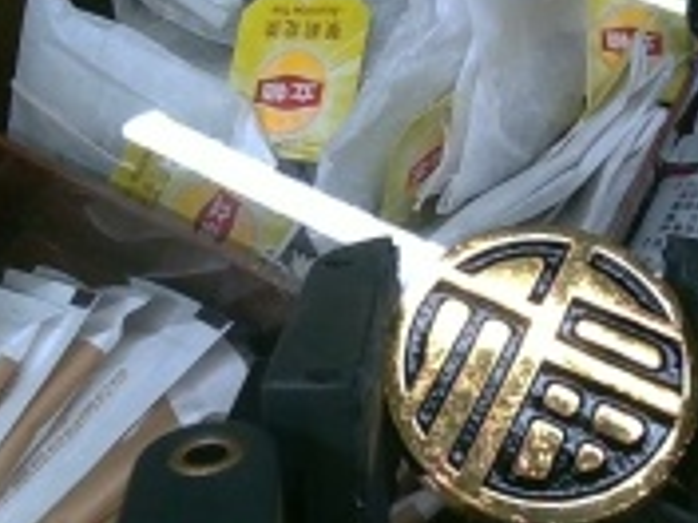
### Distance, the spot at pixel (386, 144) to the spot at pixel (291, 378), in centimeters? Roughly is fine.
About 8 centimeters.

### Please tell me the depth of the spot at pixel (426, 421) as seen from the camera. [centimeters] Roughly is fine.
Approximately 8 centimeters.

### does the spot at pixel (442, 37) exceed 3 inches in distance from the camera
Yep.

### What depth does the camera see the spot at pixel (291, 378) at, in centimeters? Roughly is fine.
Roughly 7 centimeters.

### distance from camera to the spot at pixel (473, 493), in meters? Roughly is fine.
The depth is 0.08 meters.

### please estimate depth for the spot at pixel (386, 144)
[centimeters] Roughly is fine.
It's roughly 14 centimeters from the lens.

